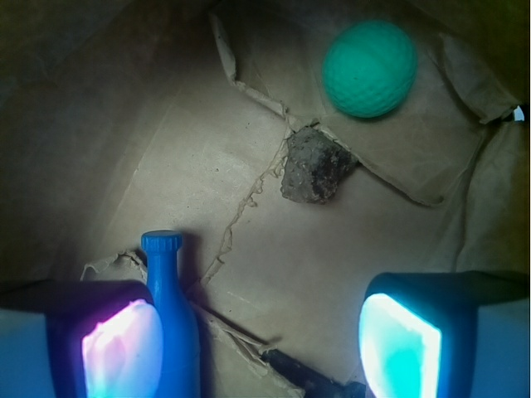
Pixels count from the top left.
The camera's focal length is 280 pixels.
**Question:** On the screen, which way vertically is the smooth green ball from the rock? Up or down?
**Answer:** Up

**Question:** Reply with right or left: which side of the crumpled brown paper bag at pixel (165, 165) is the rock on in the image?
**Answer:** Right

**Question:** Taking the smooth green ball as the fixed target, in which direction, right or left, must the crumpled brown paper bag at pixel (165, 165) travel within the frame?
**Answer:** Right

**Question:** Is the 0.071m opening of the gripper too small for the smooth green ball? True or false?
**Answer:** False

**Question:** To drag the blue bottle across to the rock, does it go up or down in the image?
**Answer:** Up

